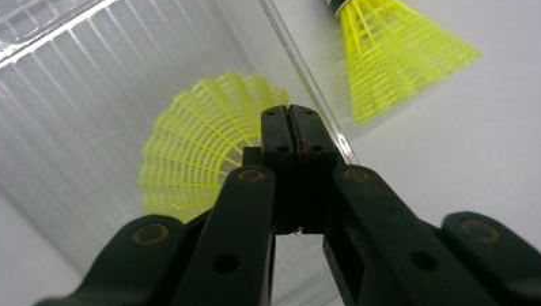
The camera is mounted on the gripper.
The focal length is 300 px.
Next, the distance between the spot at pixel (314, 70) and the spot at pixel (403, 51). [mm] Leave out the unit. 52
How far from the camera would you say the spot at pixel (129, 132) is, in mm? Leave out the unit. 157
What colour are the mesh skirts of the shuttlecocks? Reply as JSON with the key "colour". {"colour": "yellow"}
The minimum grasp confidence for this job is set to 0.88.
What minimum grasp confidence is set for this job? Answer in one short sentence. The minimum grasp confidence is 0.88.
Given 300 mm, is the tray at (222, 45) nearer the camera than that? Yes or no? yes
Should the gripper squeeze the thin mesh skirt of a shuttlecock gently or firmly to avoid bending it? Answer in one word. Gently
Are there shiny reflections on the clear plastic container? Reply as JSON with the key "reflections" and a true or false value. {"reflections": true}
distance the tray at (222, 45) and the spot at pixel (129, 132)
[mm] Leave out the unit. 68
